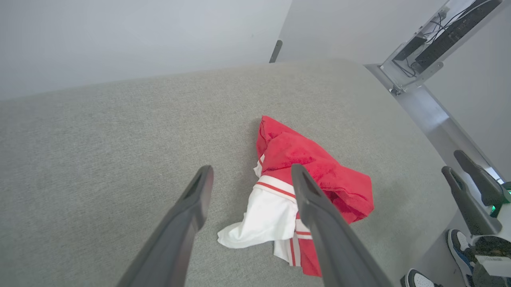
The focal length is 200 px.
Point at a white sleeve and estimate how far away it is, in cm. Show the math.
Position in the image: (266, 225)
Opposite edges: (245, 247), (284, 198)
Size in pixels = √((284 - 245)² + (247 - 198)²) = 63 px
Physical size ≈ 7.4 cm
Distance = focal length × physical size / size in pixels = 200 × 7.4 / 63 = 23.5 cm
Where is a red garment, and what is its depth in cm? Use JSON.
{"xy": [286, 148], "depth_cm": 25.5}
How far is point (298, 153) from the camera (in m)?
0.250
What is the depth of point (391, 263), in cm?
30.9
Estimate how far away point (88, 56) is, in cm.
42.1
